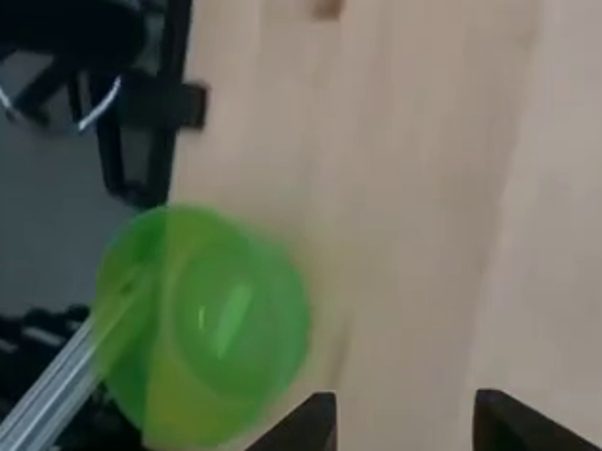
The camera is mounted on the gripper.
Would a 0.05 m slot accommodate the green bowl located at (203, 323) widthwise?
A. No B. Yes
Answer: A.
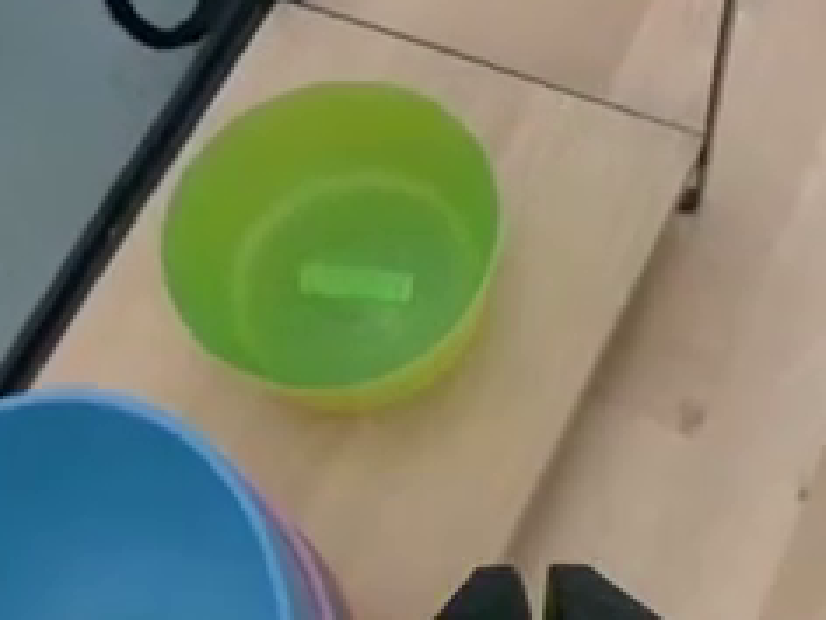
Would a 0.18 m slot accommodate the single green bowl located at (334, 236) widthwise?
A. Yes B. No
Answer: A.
